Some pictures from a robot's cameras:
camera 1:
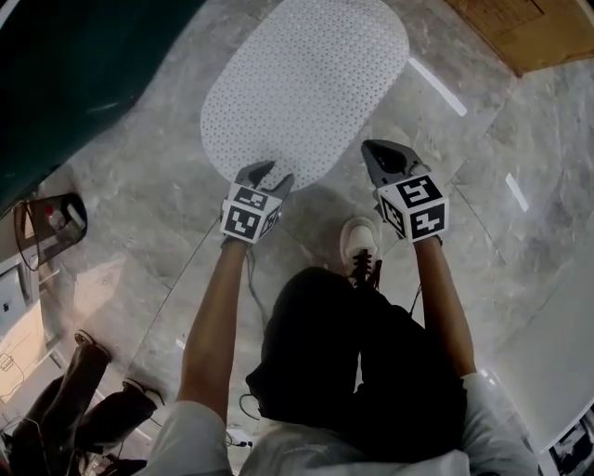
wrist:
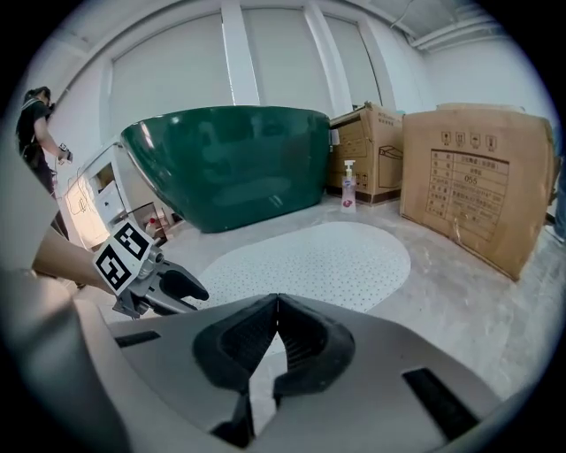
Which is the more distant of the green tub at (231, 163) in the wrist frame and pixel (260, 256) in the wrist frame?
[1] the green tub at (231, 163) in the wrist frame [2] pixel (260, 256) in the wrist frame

1

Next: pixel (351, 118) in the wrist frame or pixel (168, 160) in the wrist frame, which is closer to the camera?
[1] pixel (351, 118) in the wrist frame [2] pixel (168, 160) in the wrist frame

2

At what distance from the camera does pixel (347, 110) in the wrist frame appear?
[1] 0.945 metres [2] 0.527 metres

1

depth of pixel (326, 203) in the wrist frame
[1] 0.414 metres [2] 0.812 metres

2

